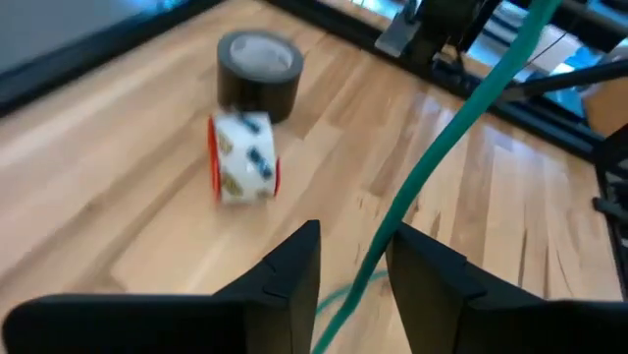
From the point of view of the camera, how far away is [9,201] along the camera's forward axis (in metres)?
0.29

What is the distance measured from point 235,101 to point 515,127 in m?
0.50

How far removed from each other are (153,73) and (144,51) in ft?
0.16

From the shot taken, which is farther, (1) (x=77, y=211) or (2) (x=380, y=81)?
(2) (x=380, y=81)

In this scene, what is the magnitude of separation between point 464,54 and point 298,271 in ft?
2.46

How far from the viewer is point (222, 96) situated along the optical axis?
1.331ft

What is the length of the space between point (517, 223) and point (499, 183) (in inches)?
2.72

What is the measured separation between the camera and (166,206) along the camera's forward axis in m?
0.32

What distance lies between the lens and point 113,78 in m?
0.41

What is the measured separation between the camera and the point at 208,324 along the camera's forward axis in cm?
3.5

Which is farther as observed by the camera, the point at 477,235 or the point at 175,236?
the point at 477,235

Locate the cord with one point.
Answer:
(442, 147)

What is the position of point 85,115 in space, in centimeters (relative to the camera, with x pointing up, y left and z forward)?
(7.5, 26.7, 36.4)

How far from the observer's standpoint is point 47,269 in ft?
0.86

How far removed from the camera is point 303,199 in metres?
0.37

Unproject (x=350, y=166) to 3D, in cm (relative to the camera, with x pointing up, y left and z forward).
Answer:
(1.8, -4.4, 41.8)

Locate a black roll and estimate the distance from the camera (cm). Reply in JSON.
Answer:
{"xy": [259, 72], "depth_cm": 37.0}

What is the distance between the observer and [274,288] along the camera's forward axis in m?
0.06
